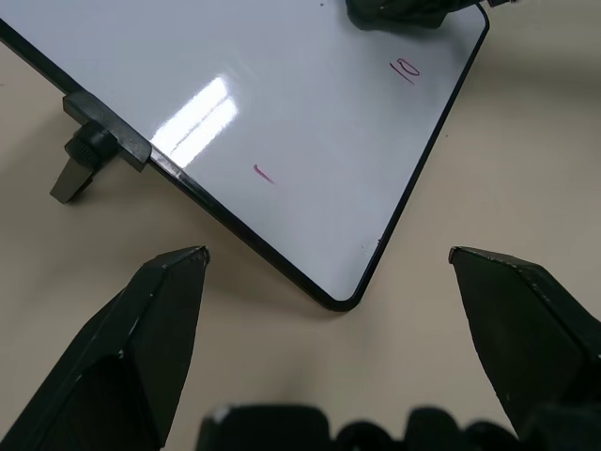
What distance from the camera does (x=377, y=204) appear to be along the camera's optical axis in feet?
0.605

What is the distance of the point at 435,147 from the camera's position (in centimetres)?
22.7

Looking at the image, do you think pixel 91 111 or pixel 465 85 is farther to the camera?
pixel 465 85

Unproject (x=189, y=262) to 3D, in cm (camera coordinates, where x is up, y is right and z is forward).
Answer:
(-0.8, -2.7, 8.9)

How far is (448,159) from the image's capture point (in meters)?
0.222

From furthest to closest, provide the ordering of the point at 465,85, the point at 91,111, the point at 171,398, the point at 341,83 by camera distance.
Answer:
the point at 465,85
the point at 341,83
the point at 91,111
the point at 171,398

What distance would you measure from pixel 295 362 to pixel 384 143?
0.394 ft

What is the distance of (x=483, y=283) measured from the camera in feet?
0.290

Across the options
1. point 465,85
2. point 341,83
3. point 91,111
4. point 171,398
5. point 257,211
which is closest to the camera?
point 171,398

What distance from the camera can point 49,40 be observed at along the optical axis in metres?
0.127

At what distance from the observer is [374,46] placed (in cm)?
21.4

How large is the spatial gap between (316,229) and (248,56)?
0.279 ft

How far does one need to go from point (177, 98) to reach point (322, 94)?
73mm

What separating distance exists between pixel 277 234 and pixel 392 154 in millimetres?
85

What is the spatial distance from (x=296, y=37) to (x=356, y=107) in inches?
1.83

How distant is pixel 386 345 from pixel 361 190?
0.073m

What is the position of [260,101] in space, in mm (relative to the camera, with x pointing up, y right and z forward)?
(57, -18, 166)

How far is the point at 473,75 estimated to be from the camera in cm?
26.6

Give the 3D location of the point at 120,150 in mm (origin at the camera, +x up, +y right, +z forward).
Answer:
(27, -64, 131)

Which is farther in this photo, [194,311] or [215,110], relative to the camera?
[215,110]

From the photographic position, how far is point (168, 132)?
141 mm

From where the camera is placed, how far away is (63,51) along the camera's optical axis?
0.129 m

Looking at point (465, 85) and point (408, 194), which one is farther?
point (465, 85)
